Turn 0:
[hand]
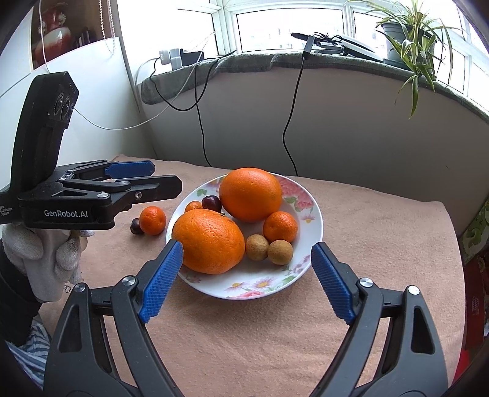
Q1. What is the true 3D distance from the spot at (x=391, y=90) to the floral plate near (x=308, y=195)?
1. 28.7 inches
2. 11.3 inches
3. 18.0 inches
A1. 2. 11.3 inches

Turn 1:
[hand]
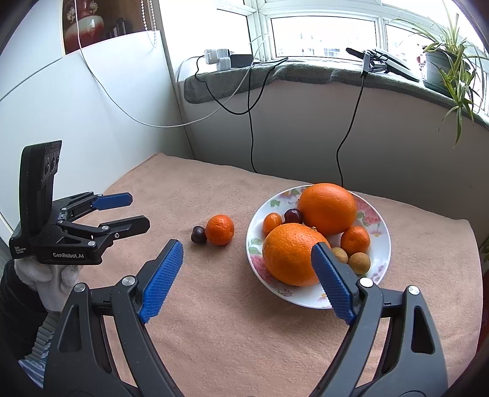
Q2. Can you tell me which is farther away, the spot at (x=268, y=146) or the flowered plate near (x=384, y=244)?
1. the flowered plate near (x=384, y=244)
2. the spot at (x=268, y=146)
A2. 2. the spot at (x=268, y=146)

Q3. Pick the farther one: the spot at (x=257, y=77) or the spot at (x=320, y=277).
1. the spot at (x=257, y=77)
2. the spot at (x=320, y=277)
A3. 1. the spot at (x=257, y=77)

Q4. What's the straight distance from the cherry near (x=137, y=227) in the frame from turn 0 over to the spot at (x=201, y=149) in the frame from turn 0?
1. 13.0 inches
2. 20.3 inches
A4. 1. 13.0 inches

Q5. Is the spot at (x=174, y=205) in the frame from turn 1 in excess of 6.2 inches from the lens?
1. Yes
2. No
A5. 1. Yes

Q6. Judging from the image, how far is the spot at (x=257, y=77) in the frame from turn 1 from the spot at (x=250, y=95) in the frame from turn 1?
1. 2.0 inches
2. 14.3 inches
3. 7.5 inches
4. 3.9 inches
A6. 1. 2.0 inches

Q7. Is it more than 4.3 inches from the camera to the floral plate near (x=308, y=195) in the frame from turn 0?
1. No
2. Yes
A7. 2. Yes

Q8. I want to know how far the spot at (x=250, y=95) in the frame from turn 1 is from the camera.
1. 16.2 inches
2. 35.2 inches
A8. 1. 16.2 inches

